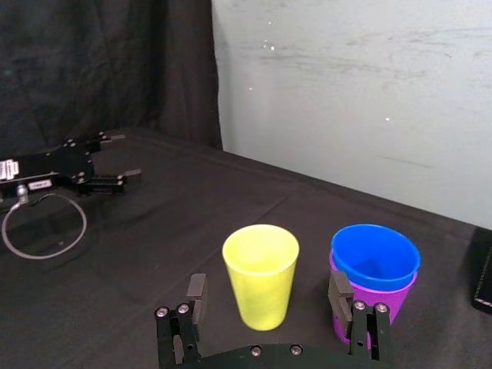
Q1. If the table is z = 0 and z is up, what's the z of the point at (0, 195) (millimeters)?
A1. 95

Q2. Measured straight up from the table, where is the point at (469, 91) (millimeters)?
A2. 117

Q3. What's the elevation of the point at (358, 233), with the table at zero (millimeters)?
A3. 85

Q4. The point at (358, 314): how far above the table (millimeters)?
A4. 137

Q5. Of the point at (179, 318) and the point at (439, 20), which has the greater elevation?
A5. point at (439, 20)

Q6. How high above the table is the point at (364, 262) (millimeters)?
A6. 55

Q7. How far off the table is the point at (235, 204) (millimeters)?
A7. 0

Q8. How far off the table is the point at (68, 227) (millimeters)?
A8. 0

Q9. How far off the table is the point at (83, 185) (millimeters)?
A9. 90

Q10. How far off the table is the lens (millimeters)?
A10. 252

